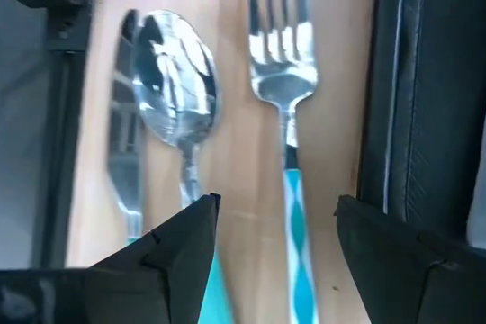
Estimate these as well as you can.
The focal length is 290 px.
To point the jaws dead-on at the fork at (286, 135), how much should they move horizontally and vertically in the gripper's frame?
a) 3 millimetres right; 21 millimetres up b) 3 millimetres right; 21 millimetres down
a)
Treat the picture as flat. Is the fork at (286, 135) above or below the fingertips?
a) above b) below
a)
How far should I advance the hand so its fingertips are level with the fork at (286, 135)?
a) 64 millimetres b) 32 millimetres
b)
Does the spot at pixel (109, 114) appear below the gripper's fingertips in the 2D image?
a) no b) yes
a)
